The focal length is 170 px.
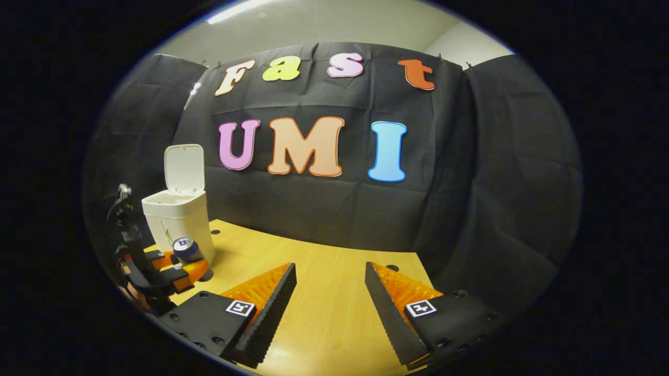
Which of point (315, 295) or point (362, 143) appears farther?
point (362, 143)

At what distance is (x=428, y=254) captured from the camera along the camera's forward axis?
0.77 metres

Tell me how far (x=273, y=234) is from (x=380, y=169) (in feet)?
2.09

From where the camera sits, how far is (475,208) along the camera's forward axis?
0.61m

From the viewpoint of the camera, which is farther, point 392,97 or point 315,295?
point 392,97

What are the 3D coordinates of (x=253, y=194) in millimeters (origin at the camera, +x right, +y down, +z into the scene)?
(-391, -61, 806)

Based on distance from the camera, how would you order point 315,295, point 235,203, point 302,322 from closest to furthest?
point 302,322, point 315,295, point 235,203

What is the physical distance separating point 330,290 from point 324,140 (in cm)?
66.5

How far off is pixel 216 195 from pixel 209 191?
66mm

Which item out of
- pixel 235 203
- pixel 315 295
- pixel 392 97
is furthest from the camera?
pixel 235 203

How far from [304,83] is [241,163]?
563 mm

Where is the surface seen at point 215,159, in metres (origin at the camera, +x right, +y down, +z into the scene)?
(-0.659, -0.291, 0.786)

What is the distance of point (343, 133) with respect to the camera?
0.68 m

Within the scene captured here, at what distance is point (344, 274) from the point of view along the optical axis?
58.2 cm

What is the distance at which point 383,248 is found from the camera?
78.9 cm

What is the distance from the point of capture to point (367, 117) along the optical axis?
651 millimetres

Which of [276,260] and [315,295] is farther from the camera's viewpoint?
[276,260]

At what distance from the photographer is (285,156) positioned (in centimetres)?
73.9

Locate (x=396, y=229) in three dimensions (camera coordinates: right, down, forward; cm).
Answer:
(30.4, 13.2, 75.6)

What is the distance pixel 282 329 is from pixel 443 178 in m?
0.89

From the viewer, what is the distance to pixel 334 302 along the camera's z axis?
43.7 cm

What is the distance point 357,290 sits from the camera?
50.0cm

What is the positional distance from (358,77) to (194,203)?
910 mm
